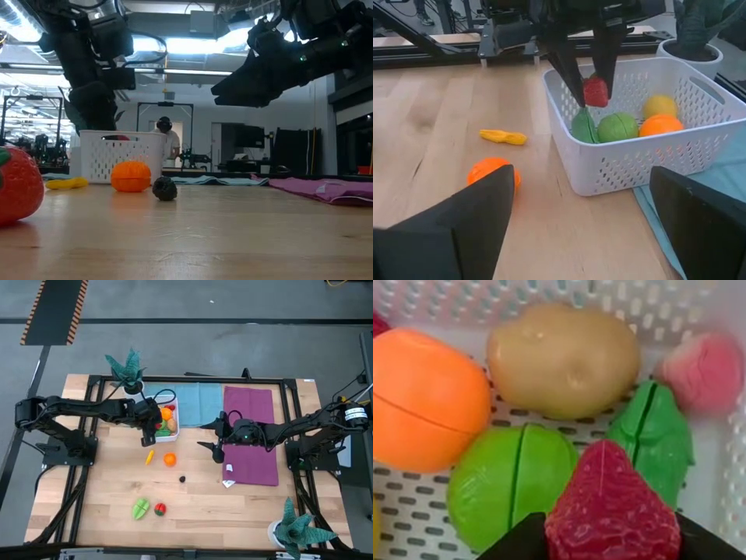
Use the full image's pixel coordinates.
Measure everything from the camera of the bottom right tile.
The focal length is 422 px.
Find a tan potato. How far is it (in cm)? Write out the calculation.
Location: (563, 358)
Edge pixels: (487, 360), (641, 360)
Span in pixels = 641 - 487 = 154 px
Physical span: about 5.7 cm
Distance from the camera = focal length * physical span / span in pixels = 422 * 5.7 / 154 = 15.6 cm
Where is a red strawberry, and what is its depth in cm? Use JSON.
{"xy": [611, 530], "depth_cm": 8.1}
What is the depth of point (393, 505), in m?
0.180
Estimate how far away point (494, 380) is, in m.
0.158
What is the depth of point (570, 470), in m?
0.142
